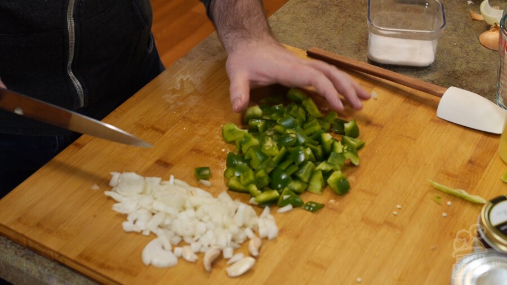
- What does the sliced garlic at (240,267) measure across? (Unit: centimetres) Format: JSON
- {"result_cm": 1.3}
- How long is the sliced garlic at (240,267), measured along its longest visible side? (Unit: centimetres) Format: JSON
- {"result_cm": 3.2}
